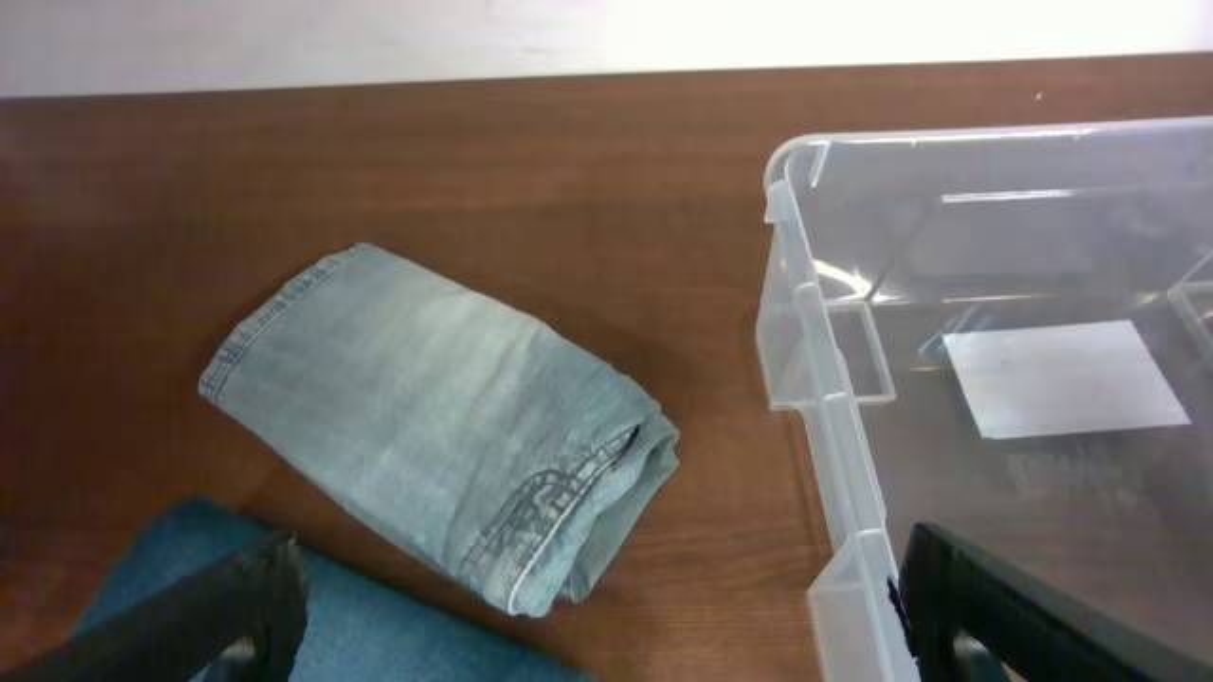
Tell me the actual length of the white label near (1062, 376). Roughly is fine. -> approx. 13 cm
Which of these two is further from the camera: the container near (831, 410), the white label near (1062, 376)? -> the white label
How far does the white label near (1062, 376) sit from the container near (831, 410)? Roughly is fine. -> approx. 25 cm
